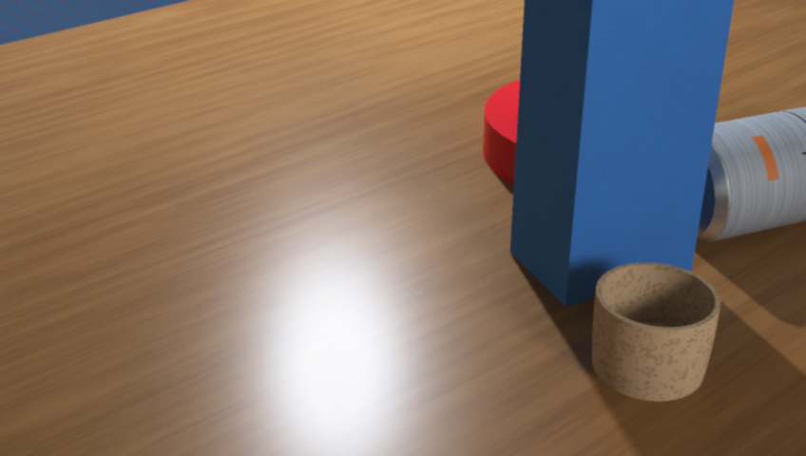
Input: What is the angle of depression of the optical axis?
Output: ~30 degrees
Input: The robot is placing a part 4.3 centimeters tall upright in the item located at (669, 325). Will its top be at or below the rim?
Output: No
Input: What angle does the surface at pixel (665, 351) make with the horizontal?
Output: ~89 degrees
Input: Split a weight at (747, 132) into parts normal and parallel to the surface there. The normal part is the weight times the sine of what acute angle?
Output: ~79 degrees
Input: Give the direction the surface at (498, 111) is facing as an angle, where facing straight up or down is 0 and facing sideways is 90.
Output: ~0 degrees
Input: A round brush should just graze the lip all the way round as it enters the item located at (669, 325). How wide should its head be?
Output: ~4.2 centimeters
